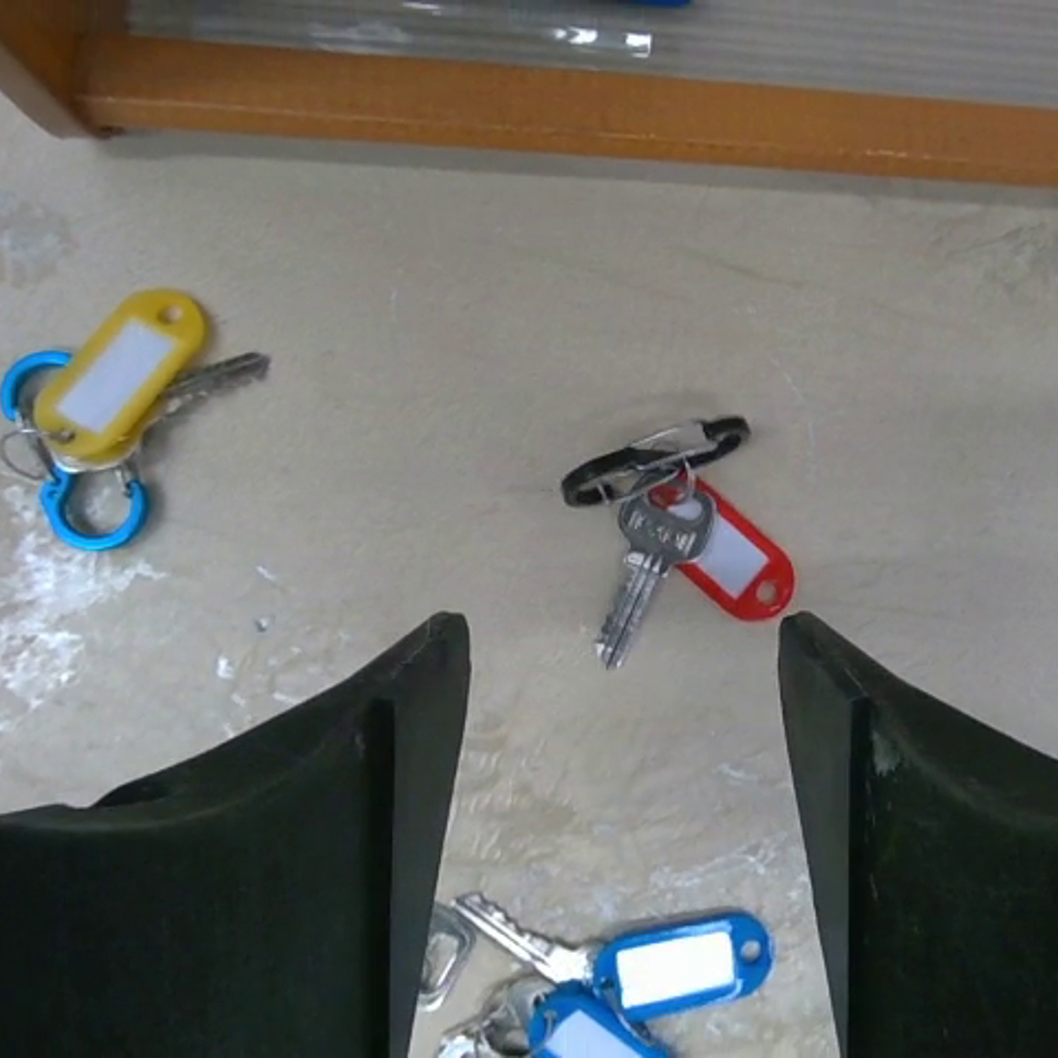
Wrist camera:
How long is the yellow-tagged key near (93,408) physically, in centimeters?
4.8 cm

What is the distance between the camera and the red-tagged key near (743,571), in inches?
9.2 in

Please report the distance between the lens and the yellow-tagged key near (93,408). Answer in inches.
8.1 in

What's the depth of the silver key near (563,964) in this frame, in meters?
0.224 m

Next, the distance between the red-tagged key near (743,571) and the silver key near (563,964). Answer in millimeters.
113 mm

